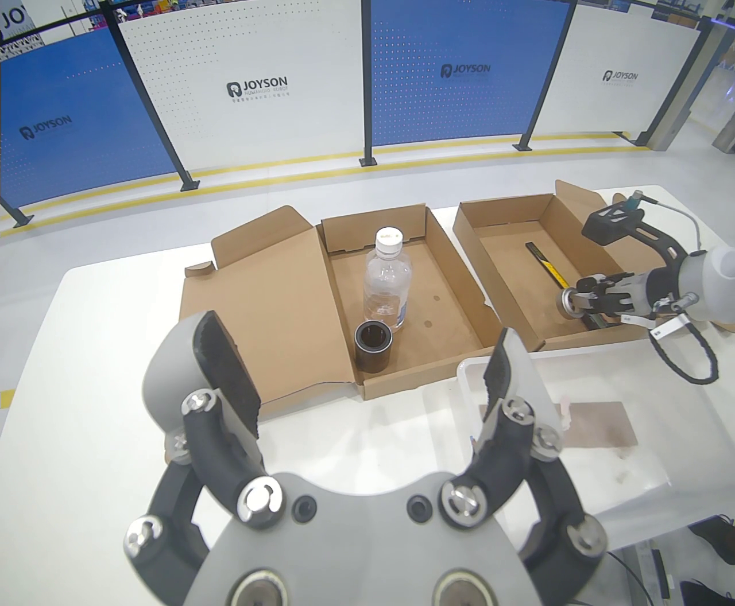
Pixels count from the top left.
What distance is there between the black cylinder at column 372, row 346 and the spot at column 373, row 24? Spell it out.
Two hundred twenty-eight centimetres.
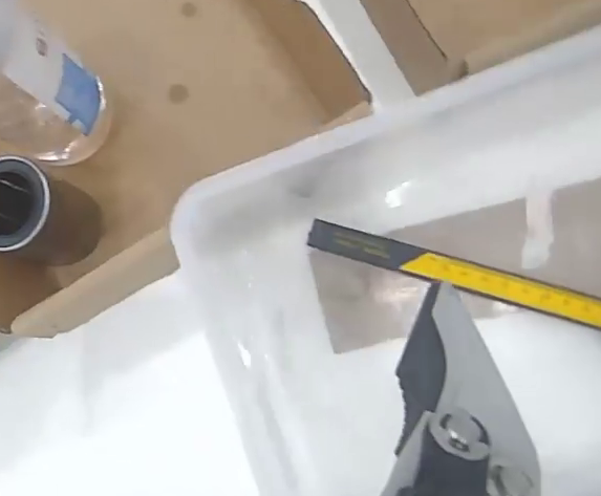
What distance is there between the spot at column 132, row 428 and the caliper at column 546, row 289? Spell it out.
Twenty-four centimetres.
